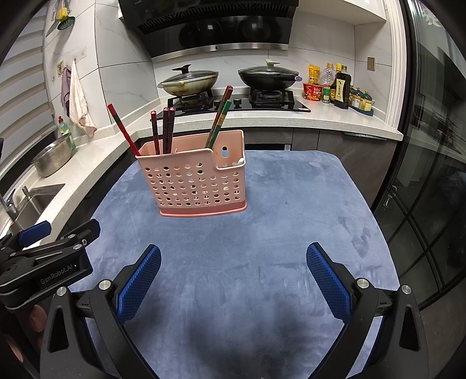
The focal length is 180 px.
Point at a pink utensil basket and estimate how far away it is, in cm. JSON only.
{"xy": [194, 180], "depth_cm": 30.3}
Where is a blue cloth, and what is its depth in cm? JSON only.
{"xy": [233, 303], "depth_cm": 22.7}
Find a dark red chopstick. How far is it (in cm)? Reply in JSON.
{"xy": [154, 125], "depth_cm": 21.3}
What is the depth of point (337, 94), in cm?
80.3
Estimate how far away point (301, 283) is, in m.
0.238
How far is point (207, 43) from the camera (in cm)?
79.7
